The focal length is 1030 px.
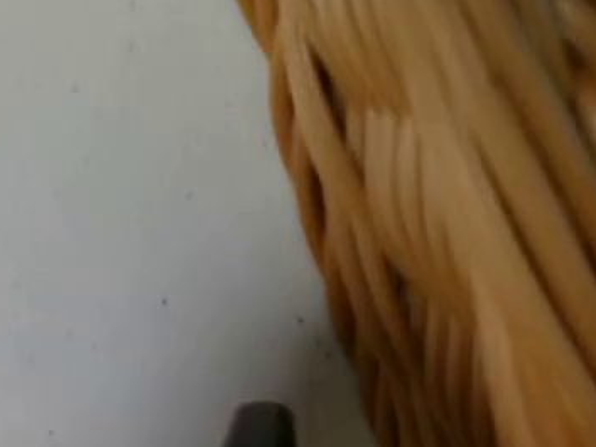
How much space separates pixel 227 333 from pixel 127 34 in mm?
42

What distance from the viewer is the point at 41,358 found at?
12.6 cm

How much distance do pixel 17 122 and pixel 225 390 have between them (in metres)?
0.045

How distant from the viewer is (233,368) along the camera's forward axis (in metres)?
0.141

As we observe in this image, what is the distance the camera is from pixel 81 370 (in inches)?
5.10

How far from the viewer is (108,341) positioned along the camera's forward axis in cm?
13.1

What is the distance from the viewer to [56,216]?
0.126 metres

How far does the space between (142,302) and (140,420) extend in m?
0.016

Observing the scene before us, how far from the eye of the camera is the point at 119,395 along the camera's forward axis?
13.3 centimetres

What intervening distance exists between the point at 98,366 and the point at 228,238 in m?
0.023

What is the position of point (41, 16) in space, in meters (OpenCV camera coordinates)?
(-0.031, -0.025, 0.125)

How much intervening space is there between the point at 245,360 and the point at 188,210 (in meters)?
0.023

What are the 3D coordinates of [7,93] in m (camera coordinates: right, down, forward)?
(-0.035, -0.016, 0.123)

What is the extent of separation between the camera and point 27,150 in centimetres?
12.5

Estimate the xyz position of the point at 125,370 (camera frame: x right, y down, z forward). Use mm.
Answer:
(-22, 19, 133)

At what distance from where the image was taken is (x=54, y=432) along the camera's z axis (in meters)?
0.128

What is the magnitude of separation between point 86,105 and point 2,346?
31 millimetres

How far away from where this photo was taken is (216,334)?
0.139 metres
